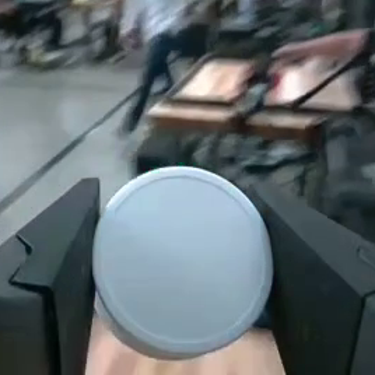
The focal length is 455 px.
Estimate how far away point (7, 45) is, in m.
5.648
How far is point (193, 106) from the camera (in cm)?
184.8
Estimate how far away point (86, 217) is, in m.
0.084
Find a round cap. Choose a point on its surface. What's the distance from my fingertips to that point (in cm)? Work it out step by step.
Where the fingertips would meet: pixel (182, 206), depth ≈ 11.0 cm
Round cap: pixel (181, 263), depth ≈ 8.6 cm
Ahead = object depth - fingertip depth = 8.6 - 11.0 = -2.4 cm
Right of the fingertips ≈ -0.2 cm
Down from the fingertips ≈ 0.7 cm
Distance = √(ahead² + right² + down²) = √((-2.4)² + (-0.2)² + 0.7²) = 2.5 cm
